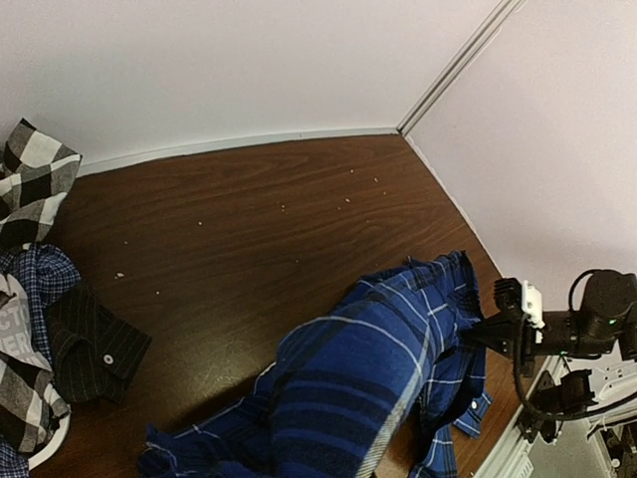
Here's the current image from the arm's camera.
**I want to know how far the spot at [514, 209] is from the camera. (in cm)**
73 cm from the camera.

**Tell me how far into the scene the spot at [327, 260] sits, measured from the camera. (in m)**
I'd say 0.53 m.

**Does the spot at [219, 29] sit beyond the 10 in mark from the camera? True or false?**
True.

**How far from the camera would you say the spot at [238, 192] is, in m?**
It's roughly 0.51 m from the lens.

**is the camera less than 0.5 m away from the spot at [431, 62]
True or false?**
False.

